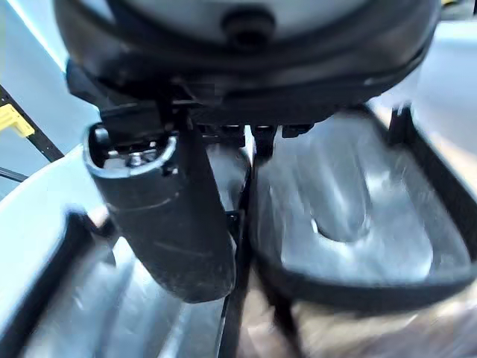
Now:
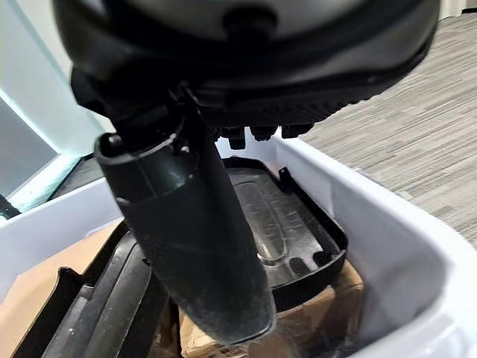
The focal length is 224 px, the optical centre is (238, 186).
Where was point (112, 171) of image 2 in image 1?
on the gripper
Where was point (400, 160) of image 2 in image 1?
out of view
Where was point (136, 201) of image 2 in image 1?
on the gripper
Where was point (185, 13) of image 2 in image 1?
on the gripper
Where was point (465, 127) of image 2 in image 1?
out of view
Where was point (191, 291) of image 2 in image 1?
on the gripper
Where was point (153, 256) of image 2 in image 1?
on the gripper
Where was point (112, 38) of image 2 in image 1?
on the gripper
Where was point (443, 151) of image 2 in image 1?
out of view
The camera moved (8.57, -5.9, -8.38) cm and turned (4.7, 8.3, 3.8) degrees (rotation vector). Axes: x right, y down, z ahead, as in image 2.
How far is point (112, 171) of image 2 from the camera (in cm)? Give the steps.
Match in image 1: it moves with the camera, so can't triangulate
Depth by eye ~ 5.6 cm
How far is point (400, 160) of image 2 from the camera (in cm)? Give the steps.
Match in image 1: out of view, so can't triangulate
Depth by eye ~ 85.2 cm
